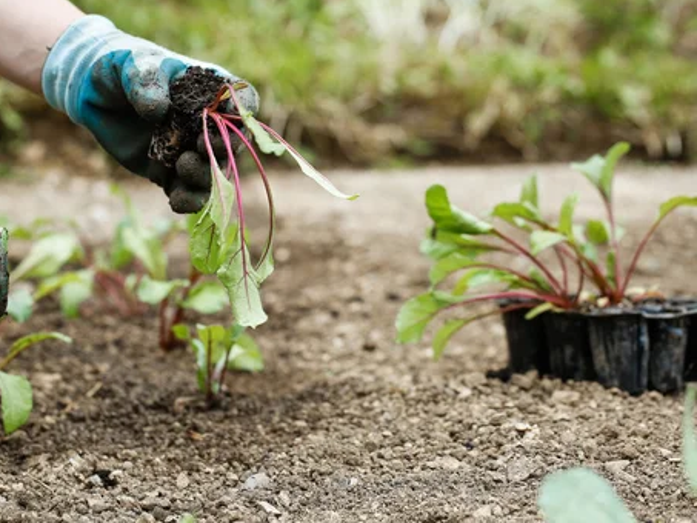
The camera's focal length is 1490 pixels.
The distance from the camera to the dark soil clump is 42.2 inches.
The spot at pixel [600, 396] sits 45.8 inches from the camera.
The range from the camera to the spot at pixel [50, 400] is 48.5 inches.
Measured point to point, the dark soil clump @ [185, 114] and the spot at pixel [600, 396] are 15.6 inches apart.
